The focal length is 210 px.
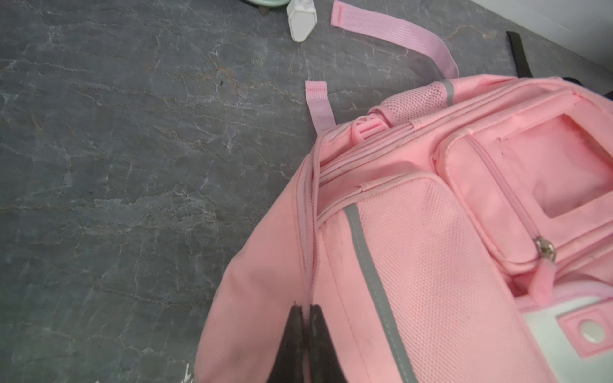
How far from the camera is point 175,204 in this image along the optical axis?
0.190 metres

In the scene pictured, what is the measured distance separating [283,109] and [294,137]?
3.3 centimetres

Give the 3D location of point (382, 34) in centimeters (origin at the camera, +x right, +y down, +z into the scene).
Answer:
(10.4, -19.9, 28.7)

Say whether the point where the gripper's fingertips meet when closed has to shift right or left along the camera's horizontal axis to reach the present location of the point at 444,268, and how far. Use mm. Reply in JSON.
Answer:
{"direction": "right", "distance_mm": 86}

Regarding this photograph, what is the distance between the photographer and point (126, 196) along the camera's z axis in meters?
0.184

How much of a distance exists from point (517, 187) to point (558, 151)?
0.318 ft

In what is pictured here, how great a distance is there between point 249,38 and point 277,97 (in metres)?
0.075

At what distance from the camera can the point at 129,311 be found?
167 millimetres

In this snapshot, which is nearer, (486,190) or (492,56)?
(486,190)

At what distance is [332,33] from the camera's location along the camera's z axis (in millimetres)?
272

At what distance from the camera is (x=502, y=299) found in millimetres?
134

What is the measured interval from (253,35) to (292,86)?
7.3cm

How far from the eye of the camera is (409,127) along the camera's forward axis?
176 mm

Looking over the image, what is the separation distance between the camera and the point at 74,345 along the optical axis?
0.156 metres

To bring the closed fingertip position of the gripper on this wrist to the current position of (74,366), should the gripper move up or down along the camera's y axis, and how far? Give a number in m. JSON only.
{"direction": "down", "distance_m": 0.066}

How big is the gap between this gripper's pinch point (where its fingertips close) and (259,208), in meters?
0.123

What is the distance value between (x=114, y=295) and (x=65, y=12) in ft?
0.842

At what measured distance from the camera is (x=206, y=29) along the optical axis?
235mm

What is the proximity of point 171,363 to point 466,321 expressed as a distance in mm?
208

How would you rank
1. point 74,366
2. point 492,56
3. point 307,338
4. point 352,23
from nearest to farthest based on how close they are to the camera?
point 307,338, point 74,366, point 352,23, point 492,56

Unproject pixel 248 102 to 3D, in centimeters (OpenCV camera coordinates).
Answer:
(-6.0, -9.0, 22.6)

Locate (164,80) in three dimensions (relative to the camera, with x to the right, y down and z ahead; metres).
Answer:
(-0.140, -0.105, 0.213)

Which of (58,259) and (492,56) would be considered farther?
(492,56)

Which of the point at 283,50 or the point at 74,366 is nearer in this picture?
the point at 74,366

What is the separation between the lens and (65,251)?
0.547ft

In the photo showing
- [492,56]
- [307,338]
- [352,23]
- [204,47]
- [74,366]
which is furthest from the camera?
[492,56]

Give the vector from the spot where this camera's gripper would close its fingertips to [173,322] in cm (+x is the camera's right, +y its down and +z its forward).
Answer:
(-10.5, 4.6, 7.6)
